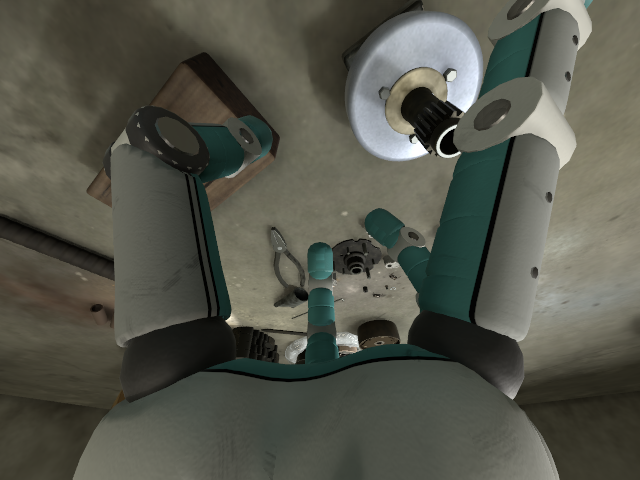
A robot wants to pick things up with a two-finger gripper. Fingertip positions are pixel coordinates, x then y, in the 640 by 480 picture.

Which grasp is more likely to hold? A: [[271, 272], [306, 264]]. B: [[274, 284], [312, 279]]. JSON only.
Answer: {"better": "A", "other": "off_balance"}

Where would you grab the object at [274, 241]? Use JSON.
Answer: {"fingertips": [[266, 263], [305, 258]]}

